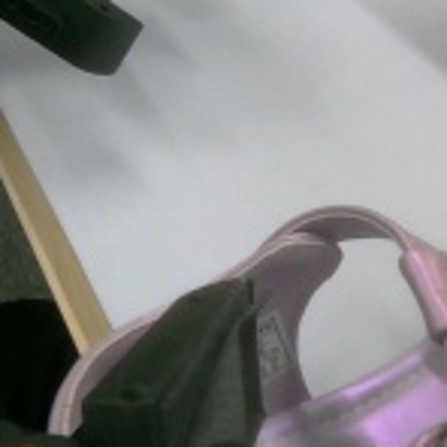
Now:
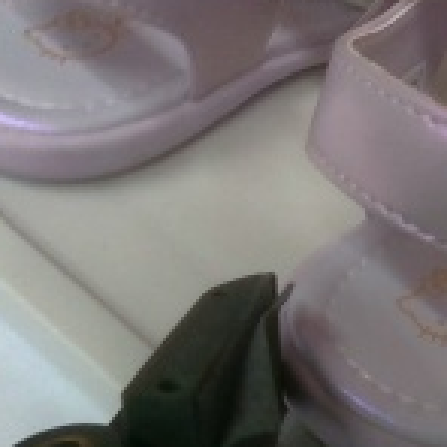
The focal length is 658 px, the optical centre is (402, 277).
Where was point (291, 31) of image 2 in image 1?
out of view
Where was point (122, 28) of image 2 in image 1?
out of view
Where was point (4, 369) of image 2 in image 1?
out of view
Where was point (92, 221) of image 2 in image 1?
out of view
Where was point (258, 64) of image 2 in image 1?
out of view
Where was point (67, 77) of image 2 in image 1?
out of view
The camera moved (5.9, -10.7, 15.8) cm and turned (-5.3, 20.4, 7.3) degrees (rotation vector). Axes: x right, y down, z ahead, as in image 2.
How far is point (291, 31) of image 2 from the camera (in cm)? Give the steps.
Match in image 1: out of view, so can't triangulate
Depth ≈ 16.1 cm
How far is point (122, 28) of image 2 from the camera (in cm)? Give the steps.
Match in image 1: out of view, so can't triangulate
Depth ≈ 14.3 cm
